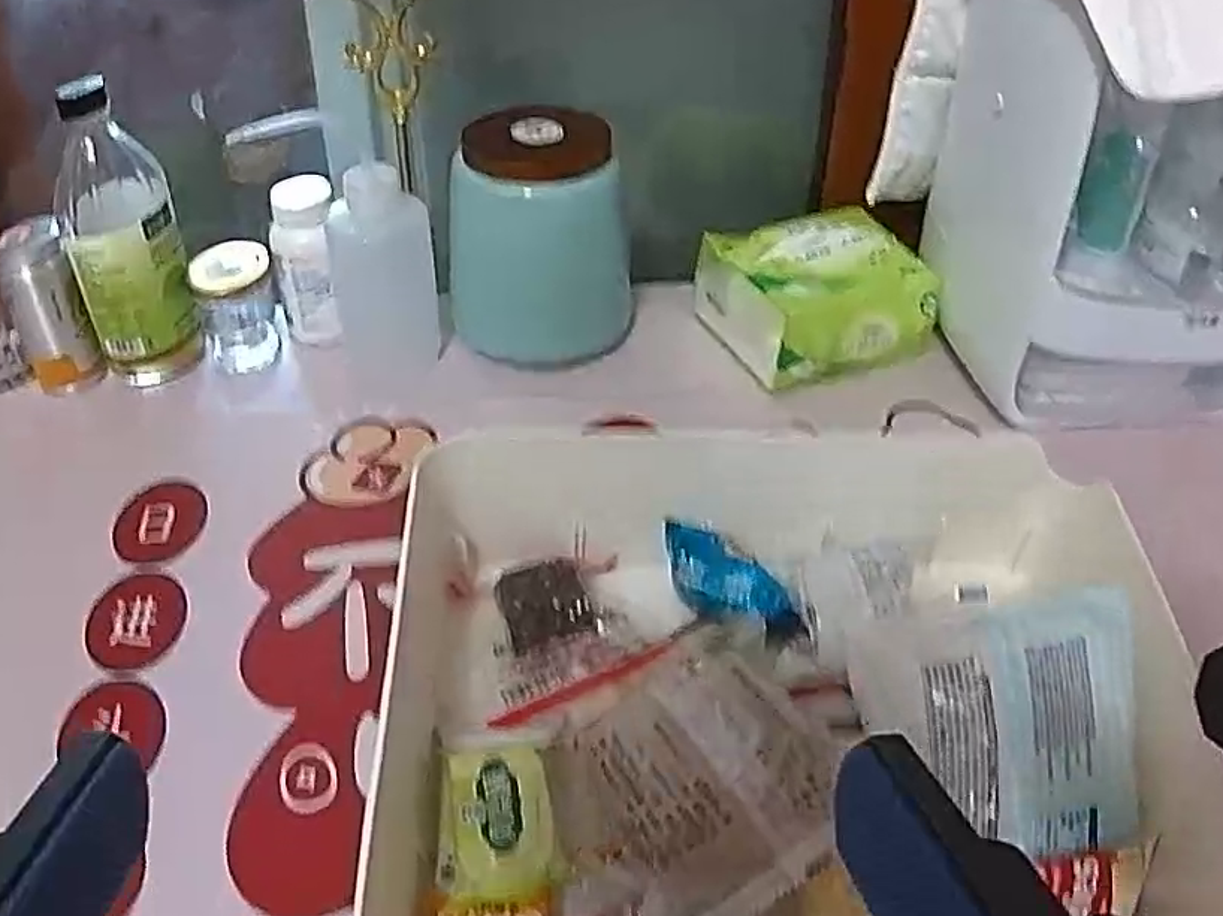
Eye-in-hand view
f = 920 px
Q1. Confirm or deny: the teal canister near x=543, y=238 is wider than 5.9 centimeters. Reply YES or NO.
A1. YES

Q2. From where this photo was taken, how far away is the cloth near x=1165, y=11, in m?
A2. I'd estimate 0.300 meters.

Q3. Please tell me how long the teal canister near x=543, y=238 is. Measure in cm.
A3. Approximately 15.5 centimeters.

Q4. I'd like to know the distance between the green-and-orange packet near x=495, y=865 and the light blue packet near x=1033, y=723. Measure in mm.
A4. Roughly 202 millimeters in a straight line.

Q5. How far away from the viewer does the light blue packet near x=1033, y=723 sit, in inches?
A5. Around 11.2 inches.

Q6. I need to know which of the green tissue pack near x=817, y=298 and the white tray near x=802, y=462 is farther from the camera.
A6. Probably the green tissue pack.

